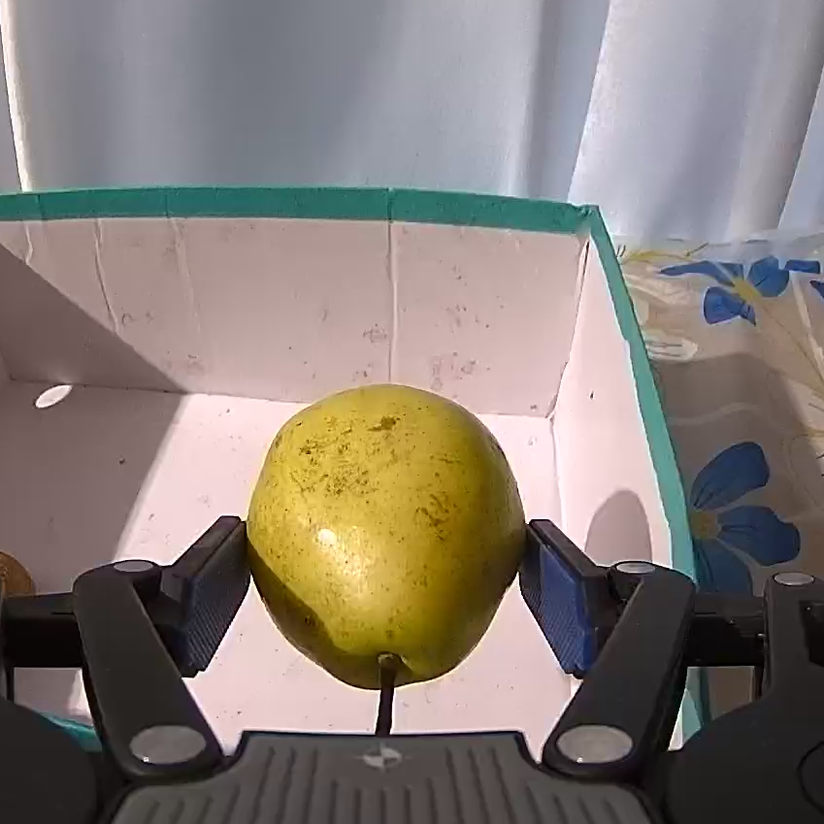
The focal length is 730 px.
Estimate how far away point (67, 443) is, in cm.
31.0
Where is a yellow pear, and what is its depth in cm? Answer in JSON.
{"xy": [386, 518], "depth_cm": 10.8}
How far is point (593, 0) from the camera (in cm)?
36.0
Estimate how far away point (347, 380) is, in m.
0.316
